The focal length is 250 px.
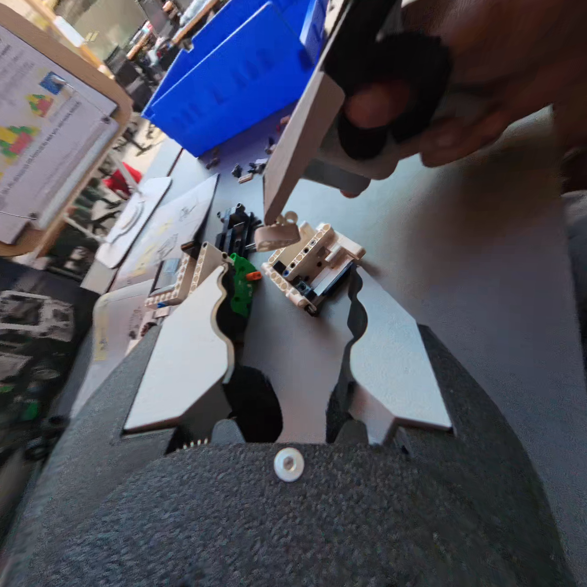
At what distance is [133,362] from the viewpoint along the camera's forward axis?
0.249 ft

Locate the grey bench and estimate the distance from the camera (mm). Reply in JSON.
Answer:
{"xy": [444, 286], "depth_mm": 155}

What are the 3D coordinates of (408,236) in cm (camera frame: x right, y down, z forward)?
(8.5, -4.2, 18.2)

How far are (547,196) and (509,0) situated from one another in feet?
0.324

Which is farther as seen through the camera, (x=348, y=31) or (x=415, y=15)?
(x=415, y=15)

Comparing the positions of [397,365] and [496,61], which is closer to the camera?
[397,365]

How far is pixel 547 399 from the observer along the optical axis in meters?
0.112

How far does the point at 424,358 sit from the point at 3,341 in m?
0.523

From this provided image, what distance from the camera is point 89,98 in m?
0.404

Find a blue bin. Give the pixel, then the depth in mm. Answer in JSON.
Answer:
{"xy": [235, 82], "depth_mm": 351}

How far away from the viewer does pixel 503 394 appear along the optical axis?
0.395ft

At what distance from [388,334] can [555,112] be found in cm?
20.9

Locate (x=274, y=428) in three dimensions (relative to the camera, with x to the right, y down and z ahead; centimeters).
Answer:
(-1.4, 9.6, 17.4)

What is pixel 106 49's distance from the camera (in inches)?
182.96

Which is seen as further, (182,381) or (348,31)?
(348,31)

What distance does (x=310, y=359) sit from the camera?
18.3 cm

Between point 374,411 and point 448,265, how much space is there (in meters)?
0.132

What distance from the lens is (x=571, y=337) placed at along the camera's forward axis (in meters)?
0.116

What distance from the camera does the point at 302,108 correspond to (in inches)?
4.24

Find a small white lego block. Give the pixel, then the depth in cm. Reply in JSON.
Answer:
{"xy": [312, 262], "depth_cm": 20.5}
